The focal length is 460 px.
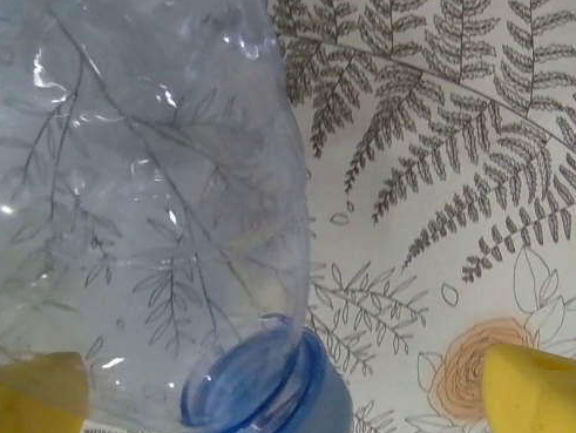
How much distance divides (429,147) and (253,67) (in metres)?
0.052

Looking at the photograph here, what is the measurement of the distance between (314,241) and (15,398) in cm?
7.5

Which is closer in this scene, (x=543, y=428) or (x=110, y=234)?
(x=543, y=428)

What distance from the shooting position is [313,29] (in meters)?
0.105

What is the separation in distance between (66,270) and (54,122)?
35 millimetres

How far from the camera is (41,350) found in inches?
4.34

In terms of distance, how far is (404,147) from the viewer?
122mm

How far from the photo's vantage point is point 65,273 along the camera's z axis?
0.106 metres

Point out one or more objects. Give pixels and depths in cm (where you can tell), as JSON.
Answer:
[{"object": "blue cap", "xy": [268, 420], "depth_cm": 9.3}, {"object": "clear bottle", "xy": [103, 180]}]

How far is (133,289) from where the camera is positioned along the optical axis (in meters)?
0.112

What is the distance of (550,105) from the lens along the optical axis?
0.430 feet

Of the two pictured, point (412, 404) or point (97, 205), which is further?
point (412, 404)

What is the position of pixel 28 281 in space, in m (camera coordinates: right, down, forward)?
(-0.060, 0.015, 0.104)

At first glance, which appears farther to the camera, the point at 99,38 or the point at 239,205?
the point at 239,205

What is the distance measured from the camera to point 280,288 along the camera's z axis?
12.4cm

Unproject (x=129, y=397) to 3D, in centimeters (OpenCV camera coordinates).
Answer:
(-4.2, 4.8, 12.0)

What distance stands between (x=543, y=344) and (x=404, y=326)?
0.189ft

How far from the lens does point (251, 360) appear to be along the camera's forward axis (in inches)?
3.80
